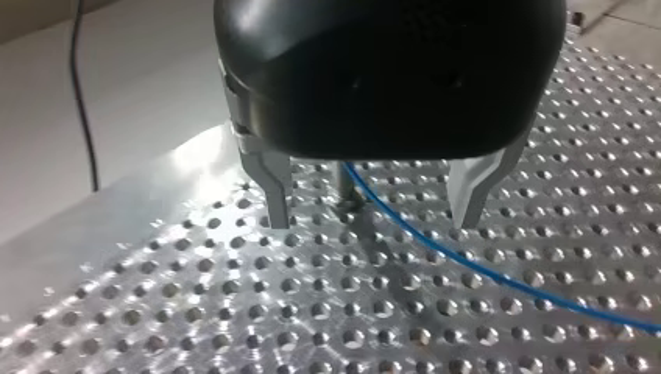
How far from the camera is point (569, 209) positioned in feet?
0.830

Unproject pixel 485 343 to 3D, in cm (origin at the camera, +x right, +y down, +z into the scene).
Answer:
(6.3, 6.0, 20.0)

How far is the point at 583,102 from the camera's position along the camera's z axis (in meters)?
0.322

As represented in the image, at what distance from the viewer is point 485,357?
195 millimetres

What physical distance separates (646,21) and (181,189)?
0.403 meters

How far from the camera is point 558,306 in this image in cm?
21.1

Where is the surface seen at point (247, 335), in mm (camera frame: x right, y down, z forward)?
(-39, 59, 208)

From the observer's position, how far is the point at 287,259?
0.237 m

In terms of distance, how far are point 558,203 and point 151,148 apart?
248mm

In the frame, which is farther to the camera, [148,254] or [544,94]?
[544,94]

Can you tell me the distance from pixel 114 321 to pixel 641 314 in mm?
234

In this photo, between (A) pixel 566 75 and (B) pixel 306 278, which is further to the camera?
(A) pixel 566 75

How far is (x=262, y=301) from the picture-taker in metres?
0.220

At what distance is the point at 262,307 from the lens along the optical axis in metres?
0.218

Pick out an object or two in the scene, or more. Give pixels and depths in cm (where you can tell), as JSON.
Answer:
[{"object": "cable", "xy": [468, 264]}, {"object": "thin upright post", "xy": [345, 181], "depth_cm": 24.9}]

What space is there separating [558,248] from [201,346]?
6.88 inches

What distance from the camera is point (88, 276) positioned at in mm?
235

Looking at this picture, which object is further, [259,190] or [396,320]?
[259,190]
